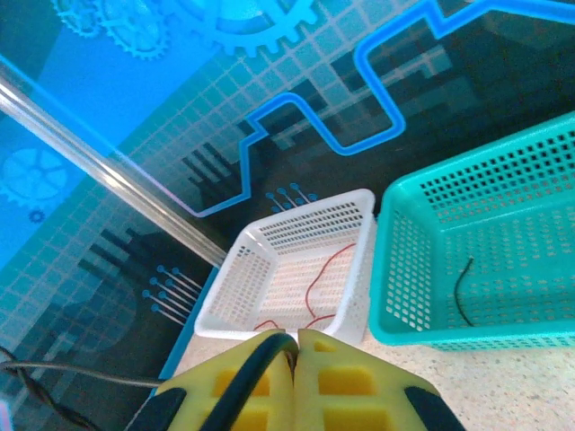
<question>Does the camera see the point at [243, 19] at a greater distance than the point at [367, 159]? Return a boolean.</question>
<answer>false</answer>
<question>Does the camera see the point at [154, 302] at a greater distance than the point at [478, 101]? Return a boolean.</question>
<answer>true</answer>
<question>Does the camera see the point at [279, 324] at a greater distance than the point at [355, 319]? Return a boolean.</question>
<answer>true</answer>
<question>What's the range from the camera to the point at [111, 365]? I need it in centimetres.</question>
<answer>78.6 centimeters</answer>
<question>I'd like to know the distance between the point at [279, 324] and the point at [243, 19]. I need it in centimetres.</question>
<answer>50.5 centimeters</answer>
